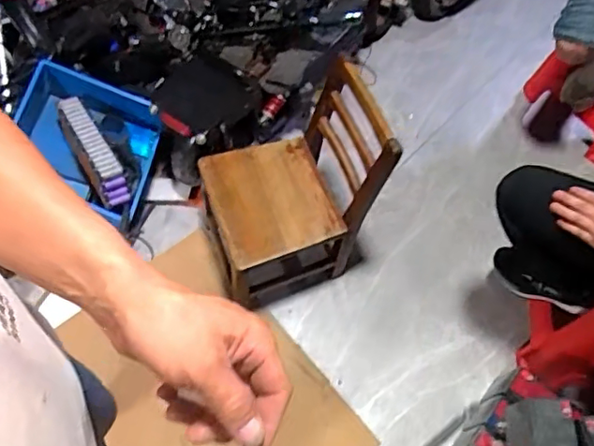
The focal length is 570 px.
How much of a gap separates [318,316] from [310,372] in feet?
0.53

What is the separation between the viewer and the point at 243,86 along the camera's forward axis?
4.564ft

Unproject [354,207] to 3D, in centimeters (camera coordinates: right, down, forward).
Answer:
(12.2, -3.3, 120.5)

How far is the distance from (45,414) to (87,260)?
0.356 feet

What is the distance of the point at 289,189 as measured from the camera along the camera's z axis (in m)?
1.29

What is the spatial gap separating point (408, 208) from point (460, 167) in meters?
0.21

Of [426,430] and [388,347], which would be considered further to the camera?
[388,347]

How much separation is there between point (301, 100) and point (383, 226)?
42.4cm

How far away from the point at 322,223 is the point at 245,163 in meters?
0.23

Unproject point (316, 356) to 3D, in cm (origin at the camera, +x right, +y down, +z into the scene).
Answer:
(5.0, 35.0, 149.2)

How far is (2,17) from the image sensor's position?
1.58m

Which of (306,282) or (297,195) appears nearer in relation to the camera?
(297,195)

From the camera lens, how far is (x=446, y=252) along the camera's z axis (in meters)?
1.57

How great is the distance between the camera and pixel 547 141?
179.1 centimetres

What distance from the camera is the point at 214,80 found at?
1.46 meters

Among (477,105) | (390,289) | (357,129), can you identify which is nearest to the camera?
(357,129)

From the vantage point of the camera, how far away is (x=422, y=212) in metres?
1.59

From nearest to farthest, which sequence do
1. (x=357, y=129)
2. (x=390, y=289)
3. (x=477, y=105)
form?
(x=357, y=129) → (x=390, y=289) → (x=477, y=105)

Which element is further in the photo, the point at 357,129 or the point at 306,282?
the point at 306,282

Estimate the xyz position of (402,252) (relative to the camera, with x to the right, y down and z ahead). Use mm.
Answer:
(300, 84, 1618)

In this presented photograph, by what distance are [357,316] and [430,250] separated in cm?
30.1

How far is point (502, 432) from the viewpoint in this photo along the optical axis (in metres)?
1.19

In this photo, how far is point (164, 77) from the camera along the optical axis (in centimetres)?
160.3
